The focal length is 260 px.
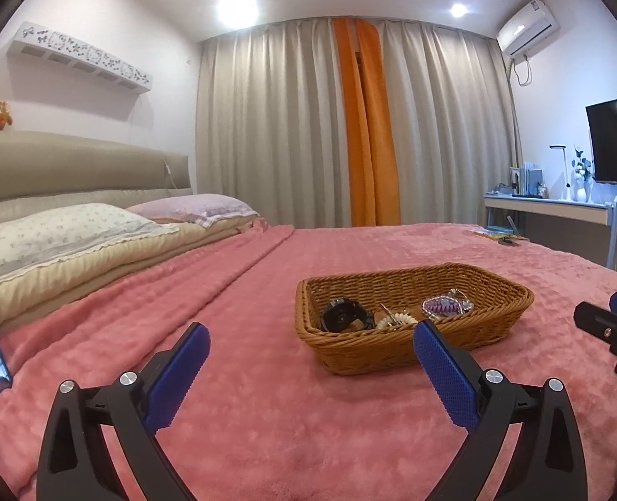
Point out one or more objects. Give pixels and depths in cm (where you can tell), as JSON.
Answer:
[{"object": "pink bedspread", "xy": [272, 435], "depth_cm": 16.3}, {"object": "pale bead bracelet", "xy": [398, 319]}, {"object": "brown wicker basket", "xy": [375, 352], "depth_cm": 21.7}, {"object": "padded headboard", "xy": [64, 166]}, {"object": "purple coiled band", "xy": [439, 305]}, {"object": "black watch", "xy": [346, 316], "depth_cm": 30.2}]

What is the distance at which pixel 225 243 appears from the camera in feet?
3.102

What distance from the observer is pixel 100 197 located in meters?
0.883

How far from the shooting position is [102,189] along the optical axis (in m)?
0.911

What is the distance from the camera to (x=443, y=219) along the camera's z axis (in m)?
1.994

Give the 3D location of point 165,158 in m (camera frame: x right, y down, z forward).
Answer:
(-0.947, -0.610, 1.426)

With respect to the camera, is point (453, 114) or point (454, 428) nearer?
point (454, 428)

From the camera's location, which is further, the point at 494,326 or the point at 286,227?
the point at 286,227

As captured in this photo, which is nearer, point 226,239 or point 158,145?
point 226,239

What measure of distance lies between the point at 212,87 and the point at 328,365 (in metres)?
2.655

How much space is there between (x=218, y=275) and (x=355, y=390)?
45.8 cm

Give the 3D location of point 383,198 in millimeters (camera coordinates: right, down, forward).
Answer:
(619, -430, 2033)

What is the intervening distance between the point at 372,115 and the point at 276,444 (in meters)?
2.261

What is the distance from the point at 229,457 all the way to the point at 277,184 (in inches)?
83.16

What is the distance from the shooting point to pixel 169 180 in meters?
1.461

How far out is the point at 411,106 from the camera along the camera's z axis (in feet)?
6.095

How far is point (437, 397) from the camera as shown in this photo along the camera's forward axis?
0.181 metres

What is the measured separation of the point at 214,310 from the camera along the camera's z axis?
414 millimetres
